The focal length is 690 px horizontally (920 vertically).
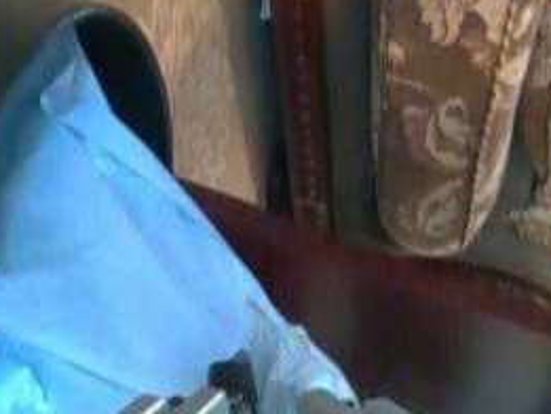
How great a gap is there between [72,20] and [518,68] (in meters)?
0.83

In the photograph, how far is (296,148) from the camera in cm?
132.9

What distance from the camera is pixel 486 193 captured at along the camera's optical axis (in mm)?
1184

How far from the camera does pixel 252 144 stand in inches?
54.57

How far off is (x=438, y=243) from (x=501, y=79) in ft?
1.11

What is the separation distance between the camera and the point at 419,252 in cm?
128.6

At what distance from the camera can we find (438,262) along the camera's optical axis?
138.4 cm

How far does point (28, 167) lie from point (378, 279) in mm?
560

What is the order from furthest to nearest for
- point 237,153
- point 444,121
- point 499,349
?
point 237,153, point 444,121, point 499,349

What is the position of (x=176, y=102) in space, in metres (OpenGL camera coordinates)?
(-0.149, 0.118, -1.014)

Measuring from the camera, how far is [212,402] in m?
0.17

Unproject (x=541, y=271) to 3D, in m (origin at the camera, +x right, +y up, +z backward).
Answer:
(0.496, -0.088, -1.341)

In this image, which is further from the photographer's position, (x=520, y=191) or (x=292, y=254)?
(x=520, y=191)

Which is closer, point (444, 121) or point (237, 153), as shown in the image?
point (444, 121)

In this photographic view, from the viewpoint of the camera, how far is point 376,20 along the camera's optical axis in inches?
36.95

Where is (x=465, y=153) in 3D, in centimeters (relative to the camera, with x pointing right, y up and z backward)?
(29.0, 6.4, -108.1)

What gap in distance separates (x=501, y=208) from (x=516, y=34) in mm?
453

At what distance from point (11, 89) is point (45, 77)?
31mm

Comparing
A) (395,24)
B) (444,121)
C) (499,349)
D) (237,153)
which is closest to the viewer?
(499,349)

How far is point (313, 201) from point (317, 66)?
0.31 meters

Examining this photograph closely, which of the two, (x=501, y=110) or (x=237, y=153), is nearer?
(x=501, y=110)

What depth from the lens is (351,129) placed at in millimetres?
1240

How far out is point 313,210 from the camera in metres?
1.43
